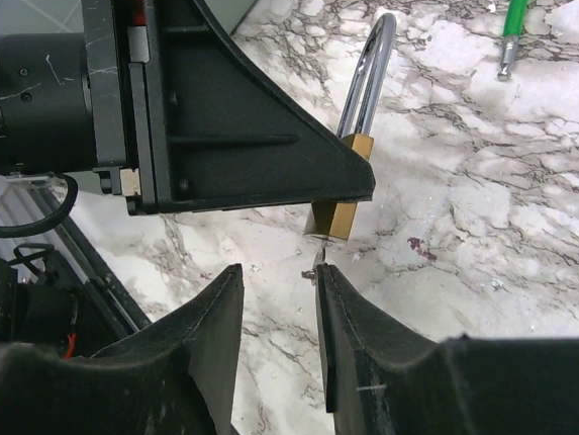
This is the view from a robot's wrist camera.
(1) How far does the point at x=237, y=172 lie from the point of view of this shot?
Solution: Depth: 14.8 centimeters.
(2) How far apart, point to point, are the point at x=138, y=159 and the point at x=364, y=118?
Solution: 9.4 centimeters or so.
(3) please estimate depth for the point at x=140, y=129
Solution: It's about 12.8 centimeters away.
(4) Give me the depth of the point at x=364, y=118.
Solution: The depth is 17.1 centimeters.
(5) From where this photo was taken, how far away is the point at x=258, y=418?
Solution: Close to 31.8 centimeters.
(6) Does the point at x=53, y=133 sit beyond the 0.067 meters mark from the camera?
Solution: yes
